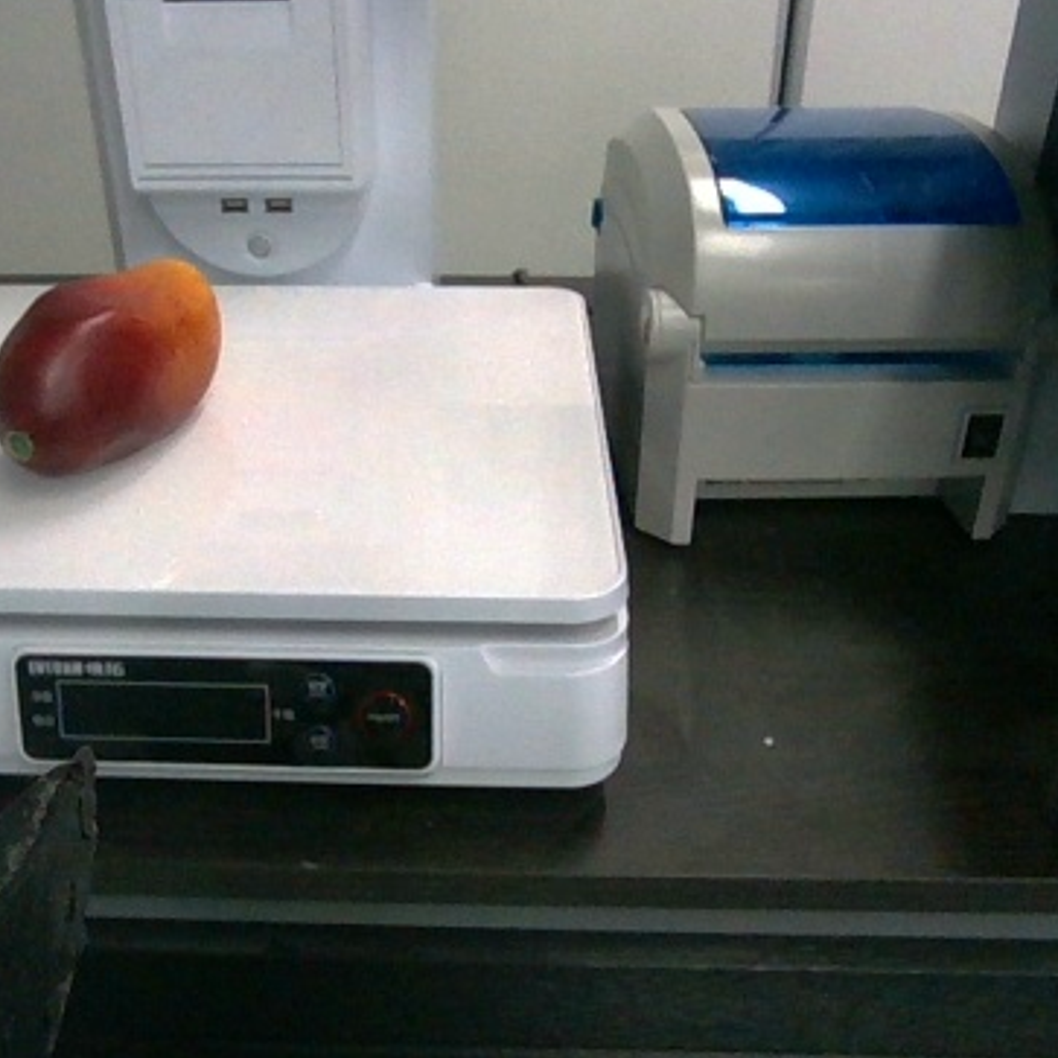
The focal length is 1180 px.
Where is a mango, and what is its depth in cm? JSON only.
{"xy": [103, 368], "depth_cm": 40.1}
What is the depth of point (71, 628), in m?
0.368
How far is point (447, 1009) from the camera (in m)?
0.408
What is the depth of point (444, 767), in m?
0.379
